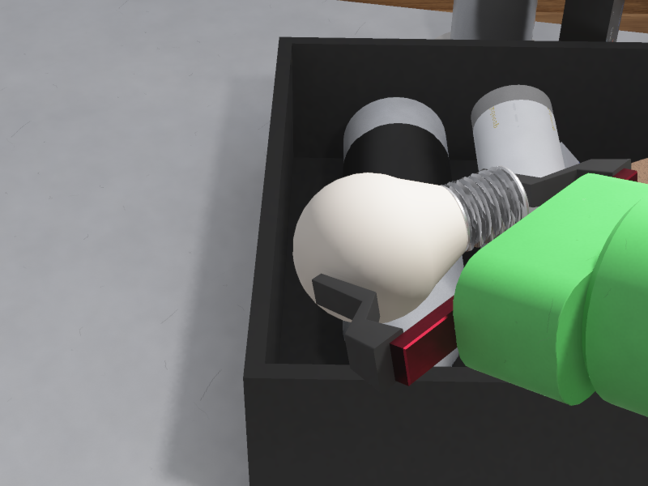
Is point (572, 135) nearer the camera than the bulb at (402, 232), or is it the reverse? The bulb at (402, 232)
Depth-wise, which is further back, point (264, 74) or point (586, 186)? Point (264, 74)
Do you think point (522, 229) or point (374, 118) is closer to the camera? Point (522, 229)
